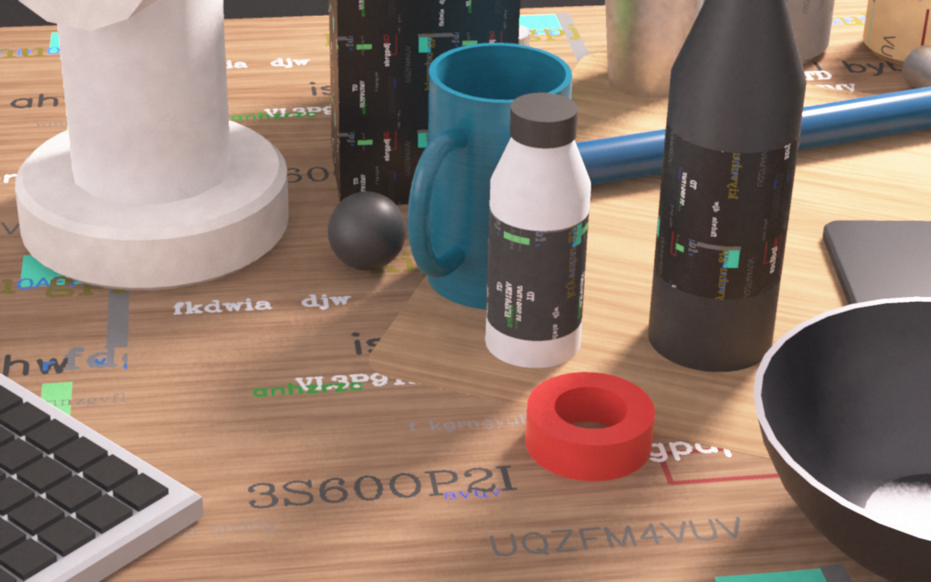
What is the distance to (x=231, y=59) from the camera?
3.734 feet

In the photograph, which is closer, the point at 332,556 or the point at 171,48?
the point at 332,556

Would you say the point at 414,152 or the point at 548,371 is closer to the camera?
the point at 548,371

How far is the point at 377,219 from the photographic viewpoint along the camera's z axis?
0.895 meters

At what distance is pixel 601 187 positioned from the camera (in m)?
1.001

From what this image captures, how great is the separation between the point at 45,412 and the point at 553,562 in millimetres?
232

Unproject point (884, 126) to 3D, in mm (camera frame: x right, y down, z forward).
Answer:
(243, -95, 1045)

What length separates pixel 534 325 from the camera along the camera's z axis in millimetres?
833

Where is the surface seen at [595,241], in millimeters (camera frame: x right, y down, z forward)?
(68, -26, 949)

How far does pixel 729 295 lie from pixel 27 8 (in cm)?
75.6

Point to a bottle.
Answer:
(537, 236)

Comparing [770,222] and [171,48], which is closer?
[770,222]

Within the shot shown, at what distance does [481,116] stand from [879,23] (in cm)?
41.1

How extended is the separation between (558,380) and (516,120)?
0.384ft

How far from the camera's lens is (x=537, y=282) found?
821mm

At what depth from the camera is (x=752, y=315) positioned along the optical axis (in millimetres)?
833

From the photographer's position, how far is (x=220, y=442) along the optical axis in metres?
0.790

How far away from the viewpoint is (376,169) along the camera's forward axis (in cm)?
96.5
